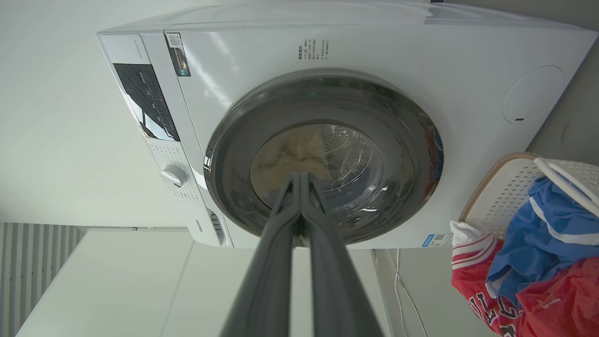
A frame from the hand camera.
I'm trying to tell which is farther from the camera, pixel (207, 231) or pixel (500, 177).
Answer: pixel (207, 231)
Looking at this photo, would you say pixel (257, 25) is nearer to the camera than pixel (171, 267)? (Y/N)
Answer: Y
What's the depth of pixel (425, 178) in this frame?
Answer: approximately 46.3 centimetres
